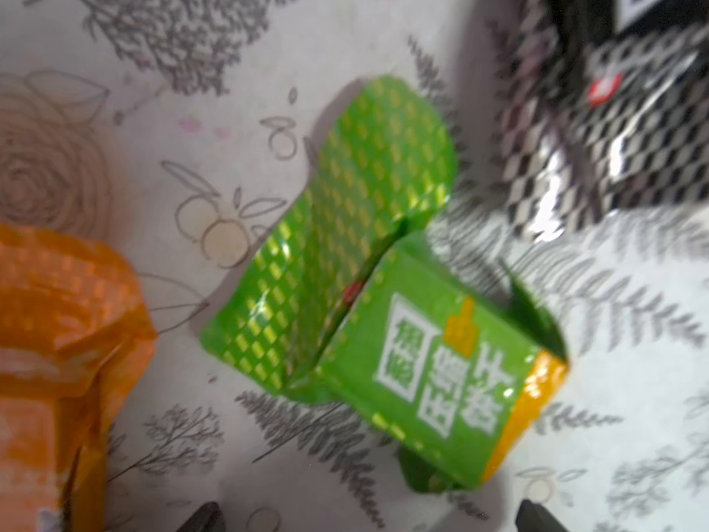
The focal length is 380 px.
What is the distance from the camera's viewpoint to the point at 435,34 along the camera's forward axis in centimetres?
8.2

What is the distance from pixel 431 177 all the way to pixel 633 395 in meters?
0.07

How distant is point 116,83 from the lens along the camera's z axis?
83 mm

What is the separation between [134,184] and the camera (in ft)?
0.28

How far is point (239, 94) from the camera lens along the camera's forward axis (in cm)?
8.3

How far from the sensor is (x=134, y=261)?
0.280ft

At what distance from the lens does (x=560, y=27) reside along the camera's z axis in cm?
7.5

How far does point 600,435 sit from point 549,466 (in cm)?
1.5

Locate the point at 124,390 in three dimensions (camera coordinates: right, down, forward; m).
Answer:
(-0.051, 0.026, 0.087)

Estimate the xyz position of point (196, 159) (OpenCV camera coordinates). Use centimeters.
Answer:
(-3.3, -2.0, 8.4)

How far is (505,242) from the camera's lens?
0.281 ft

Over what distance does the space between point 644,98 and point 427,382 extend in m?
0.07

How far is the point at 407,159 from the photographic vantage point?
3.06 inches

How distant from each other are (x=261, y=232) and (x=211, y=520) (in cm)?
6.1

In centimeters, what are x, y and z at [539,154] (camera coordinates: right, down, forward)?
(3.9, -2.2, 8.0)

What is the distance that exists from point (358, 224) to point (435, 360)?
0.099ft

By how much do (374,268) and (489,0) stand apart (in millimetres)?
56

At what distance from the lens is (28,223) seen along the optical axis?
0.09 m
